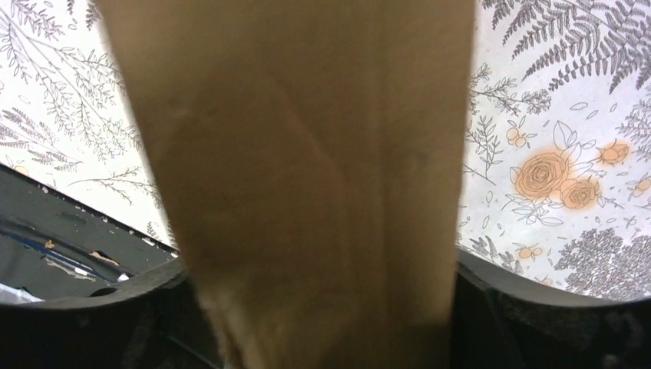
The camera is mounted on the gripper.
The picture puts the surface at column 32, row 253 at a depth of 11.4 inches.
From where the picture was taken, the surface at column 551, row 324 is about 1.9 inches away.
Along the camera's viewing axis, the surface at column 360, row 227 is 2.9 inches out.
